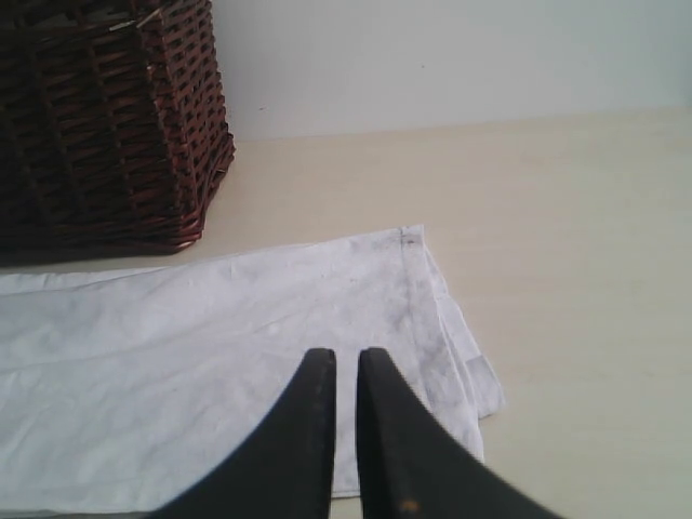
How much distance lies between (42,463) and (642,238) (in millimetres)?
462

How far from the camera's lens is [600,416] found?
1.009 feet

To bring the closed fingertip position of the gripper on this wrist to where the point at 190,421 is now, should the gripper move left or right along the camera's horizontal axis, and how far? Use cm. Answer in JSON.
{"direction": "left", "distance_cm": 9.2}

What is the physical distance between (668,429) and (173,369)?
0.30 metres

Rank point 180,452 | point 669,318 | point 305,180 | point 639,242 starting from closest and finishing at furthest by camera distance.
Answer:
1. point 180,452
2. point 669,318
3. point 639,242
4. point 305,180

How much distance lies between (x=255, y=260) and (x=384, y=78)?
0.31 meters

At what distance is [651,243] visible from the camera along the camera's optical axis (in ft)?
1.45

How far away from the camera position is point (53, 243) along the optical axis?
0.49m

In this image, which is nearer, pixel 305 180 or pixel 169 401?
pixel 169 401

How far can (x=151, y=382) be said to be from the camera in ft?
1.14

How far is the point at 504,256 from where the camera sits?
443mm

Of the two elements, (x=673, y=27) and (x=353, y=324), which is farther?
(x=673, y=27)

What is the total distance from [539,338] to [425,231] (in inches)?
6.06

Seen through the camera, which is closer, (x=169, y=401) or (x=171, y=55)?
(x=169, y=401)

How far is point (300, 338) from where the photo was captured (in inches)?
14.87

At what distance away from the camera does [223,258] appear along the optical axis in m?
0.47

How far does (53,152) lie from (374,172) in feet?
1.02

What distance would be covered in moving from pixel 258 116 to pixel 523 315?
0.44m

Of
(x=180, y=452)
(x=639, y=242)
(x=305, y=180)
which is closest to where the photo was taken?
(x=180, y=452)

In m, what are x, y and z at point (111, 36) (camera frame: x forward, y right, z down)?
(0.387, -0.167, -0.146)

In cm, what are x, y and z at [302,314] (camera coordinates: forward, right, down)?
(40.0, -3.2, 5.7)

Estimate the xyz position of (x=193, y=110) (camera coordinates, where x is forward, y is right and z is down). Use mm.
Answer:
(487, -138, -116)

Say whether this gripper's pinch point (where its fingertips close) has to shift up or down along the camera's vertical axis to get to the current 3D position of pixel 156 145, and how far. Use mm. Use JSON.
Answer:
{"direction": "up", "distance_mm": 109}

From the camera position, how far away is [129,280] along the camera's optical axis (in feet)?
1.44

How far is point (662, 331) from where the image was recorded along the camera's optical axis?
0.36 metres

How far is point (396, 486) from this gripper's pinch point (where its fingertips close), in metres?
0.05

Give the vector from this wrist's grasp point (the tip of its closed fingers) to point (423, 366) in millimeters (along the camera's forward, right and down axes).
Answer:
(229, 52, 51)
